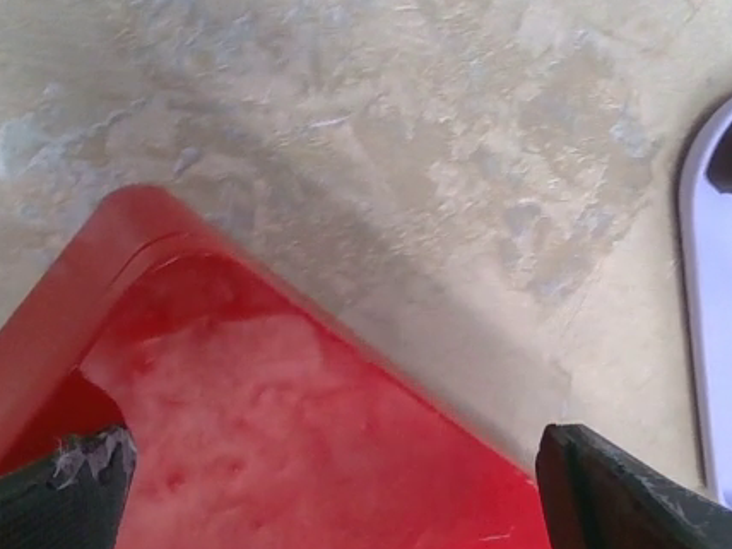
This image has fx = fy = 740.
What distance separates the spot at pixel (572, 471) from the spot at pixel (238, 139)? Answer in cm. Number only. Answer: 12.8
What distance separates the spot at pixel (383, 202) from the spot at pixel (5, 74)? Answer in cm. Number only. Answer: 10.9
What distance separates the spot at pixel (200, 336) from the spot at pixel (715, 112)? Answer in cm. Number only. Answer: 22.9
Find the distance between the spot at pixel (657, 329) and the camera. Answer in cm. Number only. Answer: 30.7
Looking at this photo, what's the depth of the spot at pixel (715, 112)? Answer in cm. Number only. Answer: 28.3
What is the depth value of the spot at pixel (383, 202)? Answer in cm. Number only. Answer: 23.2
